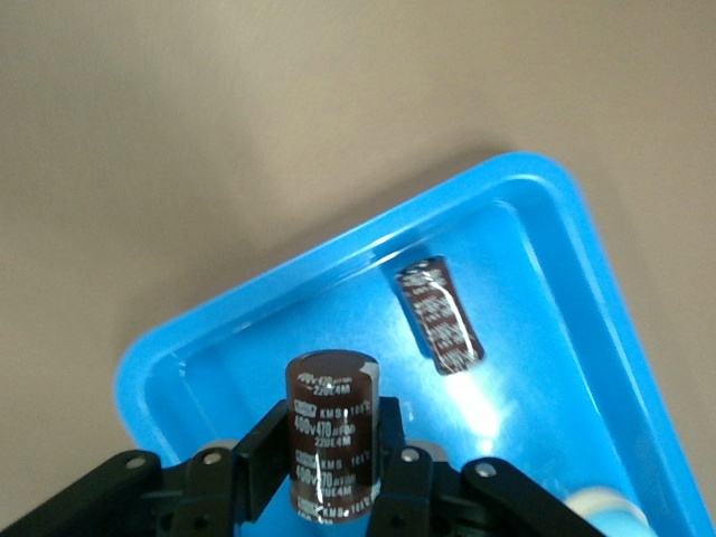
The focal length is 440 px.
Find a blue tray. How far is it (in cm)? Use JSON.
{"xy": [561, 402], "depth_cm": 27.4}
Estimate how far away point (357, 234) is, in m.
0.215
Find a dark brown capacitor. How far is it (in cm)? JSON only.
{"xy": [426, 282], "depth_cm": 22.4}
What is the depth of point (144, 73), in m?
0.225
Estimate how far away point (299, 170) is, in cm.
24.0
